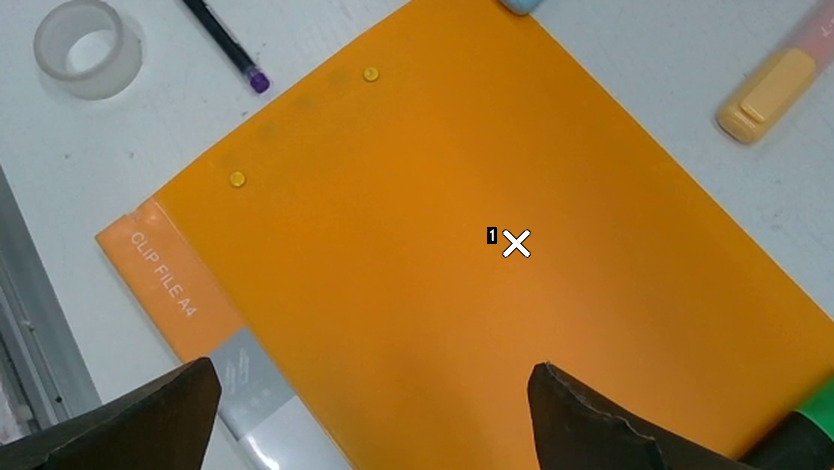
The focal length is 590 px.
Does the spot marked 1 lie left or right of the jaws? Right.
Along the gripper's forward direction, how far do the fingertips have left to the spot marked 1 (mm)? 124 millimetres.
